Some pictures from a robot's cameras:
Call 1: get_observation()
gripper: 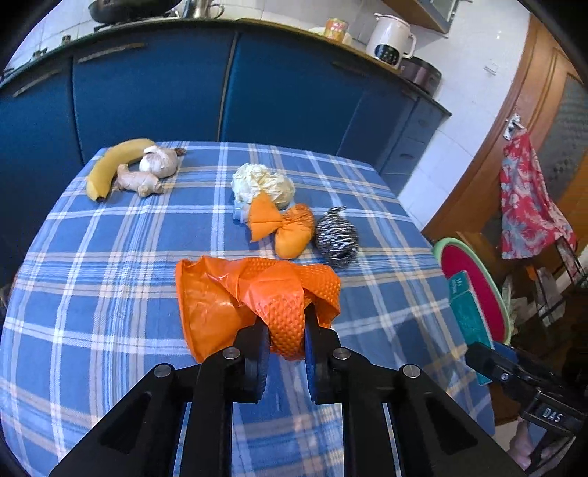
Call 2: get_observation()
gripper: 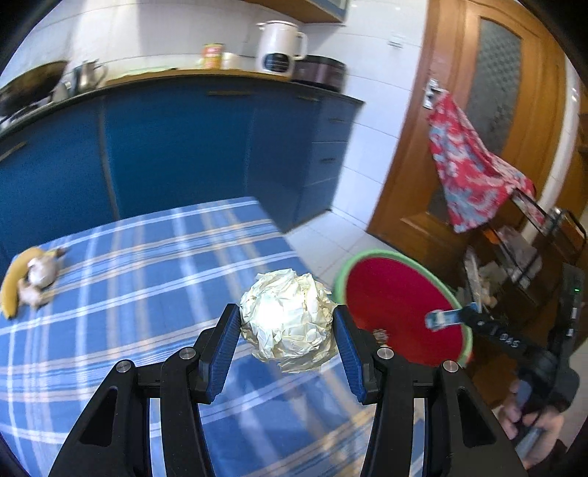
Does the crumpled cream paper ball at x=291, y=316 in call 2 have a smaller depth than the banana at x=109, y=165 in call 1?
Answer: Yep.
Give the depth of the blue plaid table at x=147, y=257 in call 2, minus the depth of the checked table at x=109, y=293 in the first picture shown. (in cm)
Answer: 11.4 cm.
